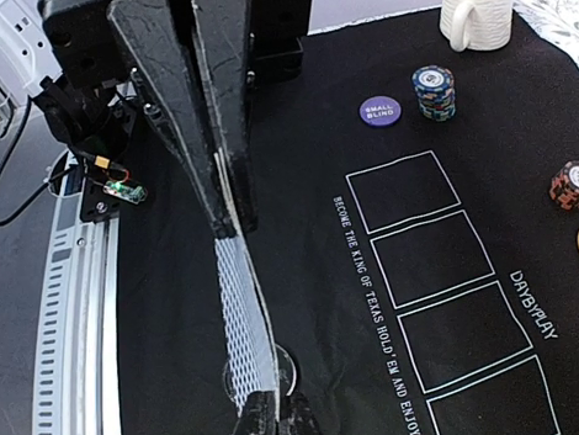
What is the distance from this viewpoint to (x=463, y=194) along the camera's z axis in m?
0.383

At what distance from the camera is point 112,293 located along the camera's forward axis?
394 millimetres

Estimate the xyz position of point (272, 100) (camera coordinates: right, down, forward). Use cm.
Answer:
(-2.0, -14.3, 50.0)

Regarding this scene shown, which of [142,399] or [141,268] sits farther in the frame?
[141,268]

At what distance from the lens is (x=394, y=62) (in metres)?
0.498

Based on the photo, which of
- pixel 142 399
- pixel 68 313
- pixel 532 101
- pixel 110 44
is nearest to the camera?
pixel 110 44

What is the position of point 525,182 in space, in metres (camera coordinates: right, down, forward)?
(0.236, -0.031, 0.374)

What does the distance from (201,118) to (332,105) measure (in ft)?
1.260

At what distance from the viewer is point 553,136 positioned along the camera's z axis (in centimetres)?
39.5

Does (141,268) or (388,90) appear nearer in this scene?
(141,268)

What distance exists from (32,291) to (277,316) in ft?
0.946

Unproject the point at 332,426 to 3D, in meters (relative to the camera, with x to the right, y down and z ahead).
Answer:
(0.034, 0.161, 0.296)

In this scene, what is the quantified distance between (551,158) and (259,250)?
31.8 centimetres

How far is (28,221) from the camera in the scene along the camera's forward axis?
0.473 meters

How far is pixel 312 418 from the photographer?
0.081 metres

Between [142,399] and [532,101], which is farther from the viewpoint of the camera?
[532,101]

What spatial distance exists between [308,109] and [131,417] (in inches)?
14.85

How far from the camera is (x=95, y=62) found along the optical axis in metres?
0.139

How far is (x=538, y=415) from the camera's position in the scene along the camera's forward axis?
0.263 metres

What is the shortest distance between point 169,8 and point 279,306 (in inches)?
11.20

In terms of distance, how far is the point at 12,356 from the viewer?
1.222 ft

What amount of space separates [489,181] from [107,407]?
0.419m

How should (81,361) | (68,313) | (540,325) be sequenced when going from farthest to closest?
1. (68,313)
2. (81,361)
3. (540,325)
